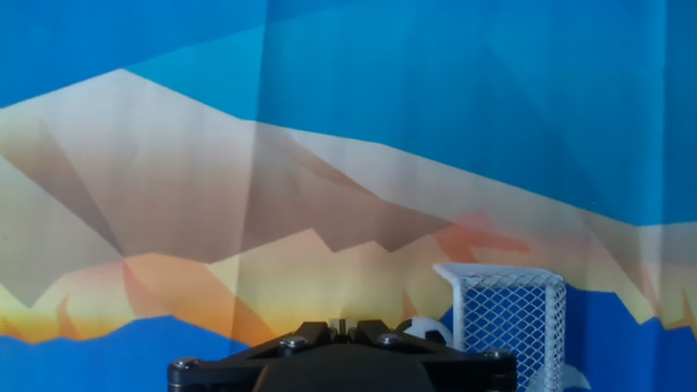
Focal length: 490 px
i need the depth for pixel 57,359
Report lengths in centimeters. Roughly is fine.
Roughly 26 centimeters.
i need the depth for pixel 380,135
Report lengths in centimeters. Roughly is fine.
Roughly 27 centimeters.
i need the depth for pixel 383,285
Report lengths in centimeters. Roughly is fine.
Roughly 26 centimeters.
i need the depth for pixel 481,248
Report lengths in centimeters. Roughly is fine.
Roughly 27 centimeters.
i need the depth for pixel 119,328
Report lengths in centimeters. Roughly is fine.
Roughly 26 centimeters.
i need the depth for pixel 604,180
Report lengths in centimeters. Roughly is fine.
Roughly 27 centimeters.
